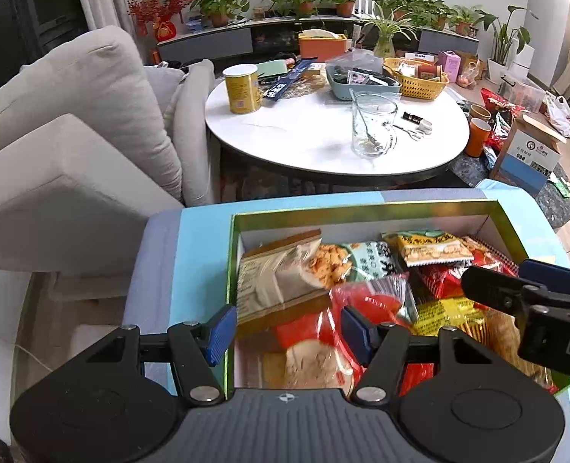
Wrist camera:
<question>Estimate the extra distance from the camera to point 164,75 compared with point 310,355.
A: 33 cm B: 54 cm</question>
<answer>A</answer>
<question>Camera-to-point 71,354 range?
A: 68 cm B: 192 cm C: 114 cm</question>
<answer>A</answer>
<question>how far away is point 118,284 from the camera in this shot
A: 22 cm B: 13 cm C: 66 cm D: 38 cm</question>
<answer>C</answer>
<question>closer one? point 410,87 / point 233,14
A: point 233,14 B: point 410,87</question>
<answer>B</answer>
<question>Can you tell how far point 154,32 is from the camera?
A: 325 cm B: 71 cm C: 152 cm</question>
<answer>C</answer>
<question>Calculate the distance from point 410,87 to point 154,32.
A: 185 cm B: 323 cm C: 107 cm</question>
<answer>A</answer>
